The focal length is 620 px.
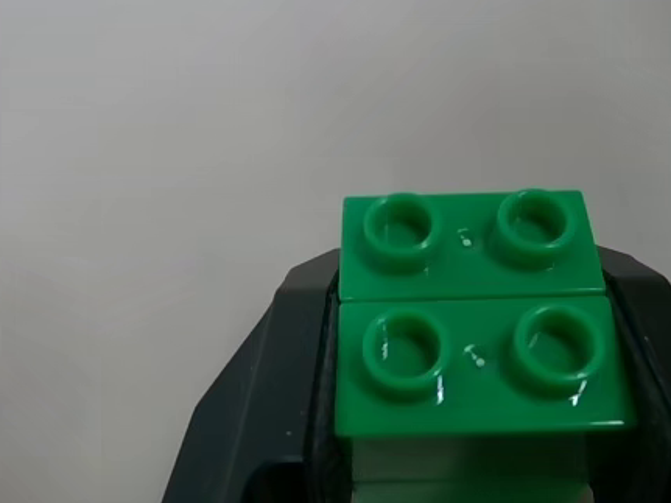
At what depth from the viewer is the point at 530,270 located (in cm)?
7.4

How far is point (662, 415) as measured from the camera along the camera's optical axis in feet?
0.191

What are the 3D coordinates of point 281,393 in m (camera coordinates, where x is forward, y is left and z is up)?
(0.064, 0.005, -0.014)

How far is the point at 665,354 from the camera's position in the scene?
63mm

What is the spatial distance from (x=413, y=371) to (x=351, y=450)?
0.011 metres

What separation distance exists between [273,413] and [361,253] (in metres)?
0.025

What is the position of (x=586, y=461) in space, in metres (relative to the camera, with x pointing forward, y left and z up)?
(0.070, -0.030, -0.025)

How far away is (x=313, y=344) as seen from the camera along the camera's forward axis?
0.228 feet

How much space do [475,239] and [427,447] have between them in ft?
0.087

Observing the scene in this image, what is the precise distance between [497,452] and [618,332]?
0.020m

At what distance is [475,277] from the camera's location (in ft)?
0.244

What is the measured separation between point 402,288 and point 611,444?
0.029 metres

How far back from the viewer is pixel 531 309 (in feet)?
0.223

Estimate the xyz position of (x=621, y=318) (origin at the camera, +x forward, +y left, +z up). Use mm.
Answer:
(70, -34, -8)

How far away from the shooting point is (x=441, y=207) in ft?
0.264

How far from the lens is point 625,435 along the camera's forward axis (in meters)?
0.064

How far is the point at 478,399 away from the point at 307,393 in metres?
0.018

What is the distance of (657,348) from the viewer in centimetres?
6.4
